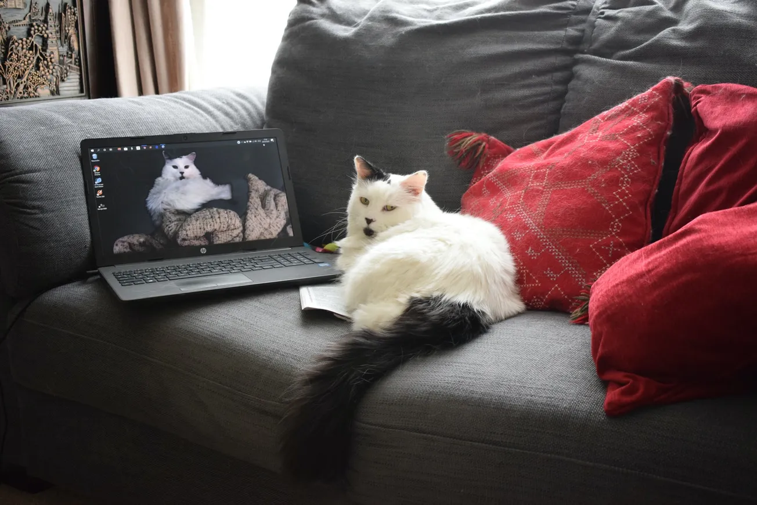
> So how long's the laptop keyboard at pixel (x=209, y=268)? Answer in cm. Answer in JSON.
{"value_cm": 33}
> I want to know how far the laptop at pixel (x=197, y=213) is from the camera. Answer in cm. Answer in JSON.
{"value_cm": 172}
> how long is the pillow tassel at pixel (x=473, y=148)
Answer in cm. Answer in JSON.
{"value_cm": 11}
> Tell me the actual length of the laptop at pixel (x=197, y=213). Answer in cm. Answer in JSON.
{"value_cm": 43}
